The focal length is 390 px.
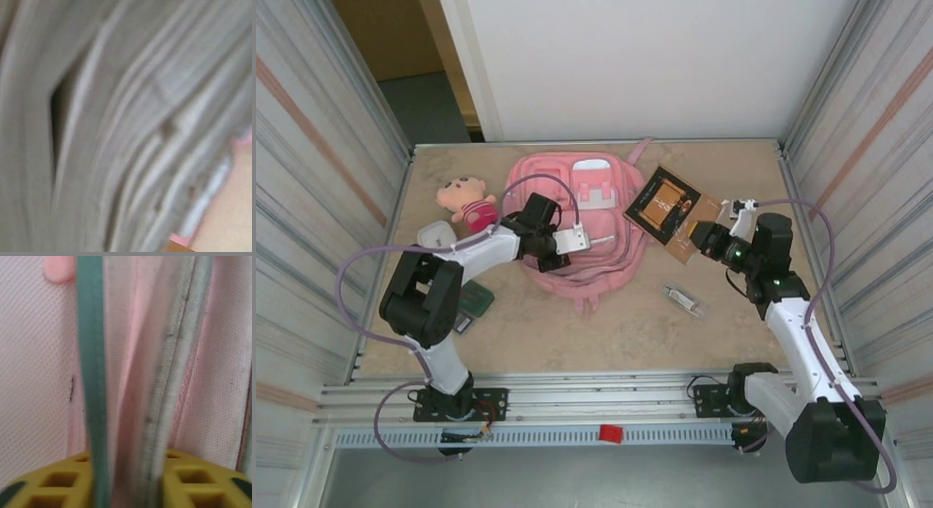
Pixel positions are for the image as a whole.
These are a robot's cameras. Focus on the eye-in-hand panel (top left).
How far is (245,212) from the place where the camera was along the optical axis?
0.973ft

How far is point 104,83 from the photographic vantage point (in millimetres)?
55

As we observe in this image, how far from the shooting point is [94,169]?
0.06 metres

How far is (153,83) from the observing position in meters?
0.06

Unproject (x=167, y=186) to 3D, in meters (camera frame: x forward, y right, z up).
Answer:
(0.063, 0.006, -0.009)

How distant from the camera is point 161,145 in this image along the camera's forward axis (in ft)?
0.20

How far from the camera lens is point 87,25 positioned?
0.172 feet

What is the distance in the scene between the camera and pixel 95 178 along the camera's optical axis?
5.8 cm

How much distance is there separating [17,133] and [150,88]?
2.0 cm

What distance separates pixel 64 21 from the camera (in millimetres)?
51

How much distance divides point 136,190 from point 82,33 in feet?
0.08

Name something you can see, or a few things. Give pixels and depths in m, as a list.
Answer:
- book (34,104): 0.052 m

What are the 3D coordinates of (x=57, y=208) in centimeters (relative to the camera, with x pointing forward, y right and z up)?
(5.6, -1.0, -1.2)
